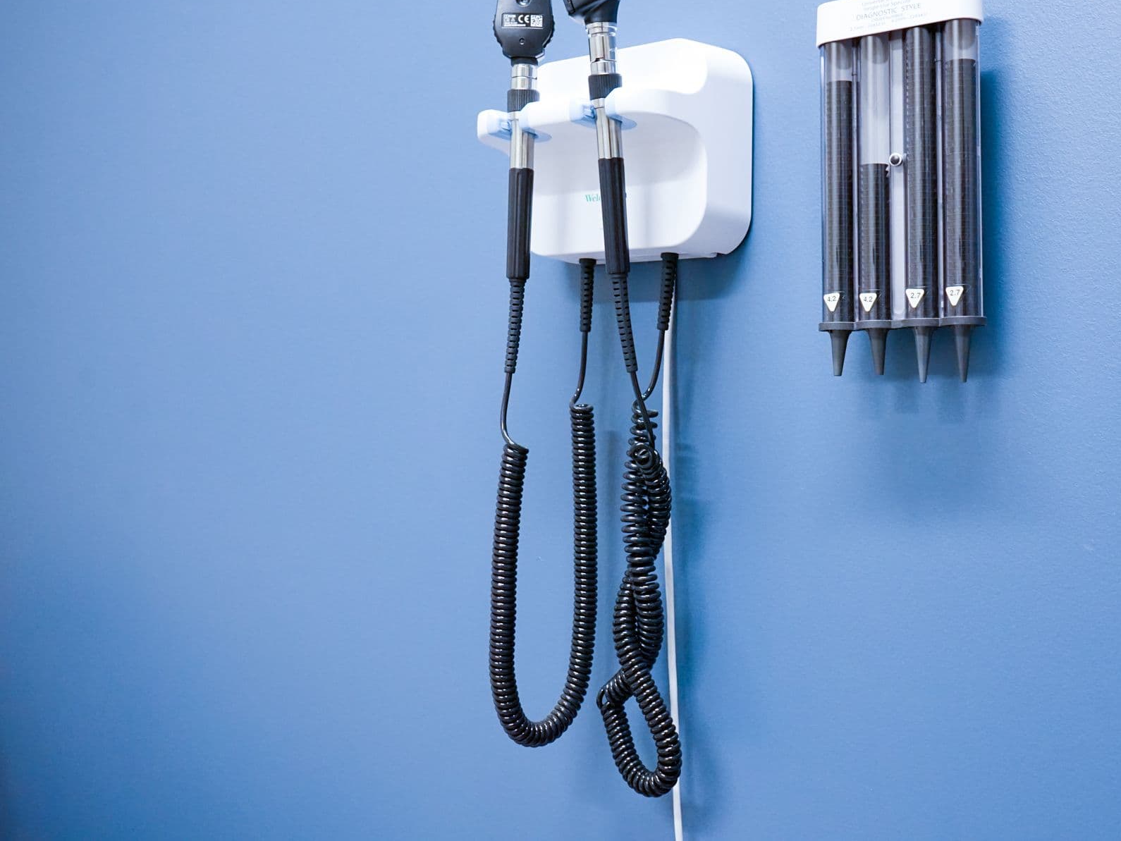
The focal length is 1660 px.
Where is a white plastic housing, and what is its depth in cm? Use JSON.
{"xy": [656, 151], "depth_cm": 120.5}
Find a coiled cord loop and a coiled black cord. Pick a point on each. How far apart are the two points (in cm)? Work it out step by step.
Coiled cord loop: pixel (512, 538), depth ≈ 124.8 cm
Coiled black cord: pixel (640, 569), depth ≈ 120.1 cm
Gap in the image plane ≈ 10.1 cm
Depth gap = 124.8 - 120.1 = 4.7 cm
Distance = sqrt(gap in the image plane^2 + depth gap^2) = sqrt(10.1^2 + 4.7^2) = 11.1 cm
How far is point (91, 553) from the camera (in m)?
1.642
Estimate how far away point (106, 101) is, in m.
1.633
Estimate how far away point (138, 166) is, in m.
1.608
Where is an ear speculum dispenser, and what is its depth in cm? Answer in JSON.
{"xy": [901, 166], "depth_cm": 112.4}
